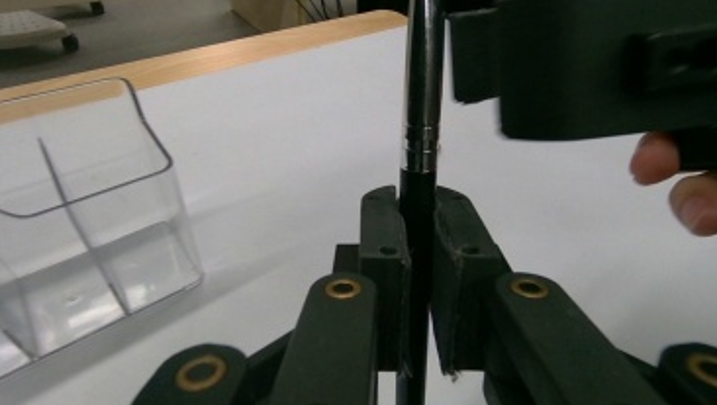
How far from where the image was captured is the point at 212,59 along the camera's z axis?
470 millimetres

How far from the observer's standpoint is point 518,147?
364 mm

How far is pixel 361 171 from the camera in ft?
1.069

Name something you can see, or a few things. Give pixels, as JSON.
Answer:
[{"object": "thin makeup brush", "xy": [422, 89]}]

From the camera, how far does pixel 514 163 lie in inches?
13.75

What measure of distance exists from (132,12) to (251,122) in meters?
1.936

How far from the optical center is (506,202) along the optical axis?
31.4 centimetres

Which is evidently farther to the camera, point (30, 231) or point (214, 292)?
point (214, 292)

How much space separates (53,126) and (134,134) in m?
0.033

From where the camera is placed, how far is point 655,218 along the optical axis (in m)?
0.313

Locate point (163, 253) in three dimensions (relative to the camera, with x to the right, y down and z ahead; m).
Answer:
(-0.097, 0.025, 0.214)

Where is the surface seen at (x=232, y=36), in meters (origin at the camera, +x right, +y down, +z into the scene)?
(-0.536, -0.708, 1.807)

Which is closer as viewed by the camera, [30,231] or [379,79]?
[30,231]

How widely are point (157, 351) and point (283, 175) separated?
145 millimetres

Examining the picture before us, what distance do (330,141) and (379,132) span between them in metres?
0.045

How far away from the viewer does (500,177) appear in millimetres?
334

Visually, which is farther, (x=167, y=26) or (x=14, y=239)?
(x=167, y=26)

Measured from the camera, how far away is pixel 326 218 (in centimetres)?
28.9
